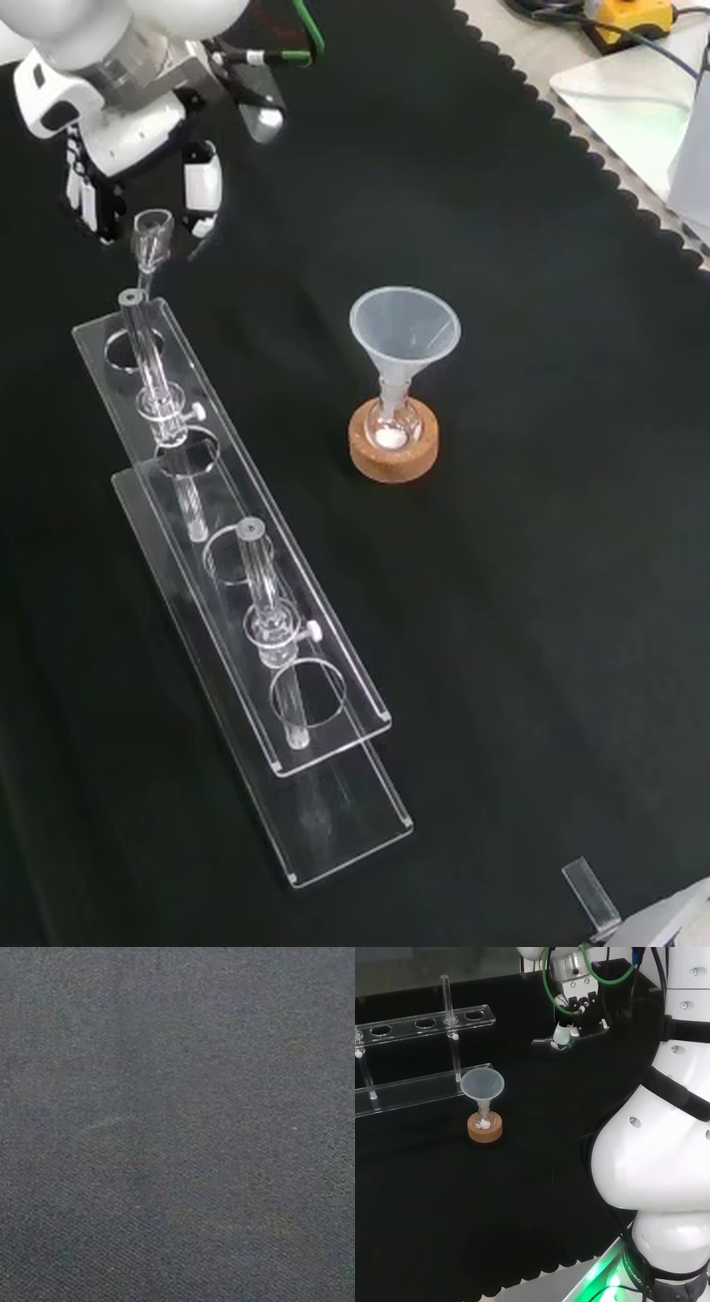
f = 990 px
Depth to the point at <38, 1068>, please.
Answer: 227 mm
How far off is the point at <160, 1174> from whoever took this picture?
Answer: 223 mm
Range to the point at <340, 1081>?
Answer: 243 mm
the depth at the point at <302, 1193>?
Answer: 229 mm
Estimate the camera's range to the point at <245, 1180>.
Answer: 227 mm
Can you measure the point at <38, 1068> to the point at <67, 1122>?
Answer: 15 mm
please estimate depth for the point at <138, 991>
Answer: 241 mm
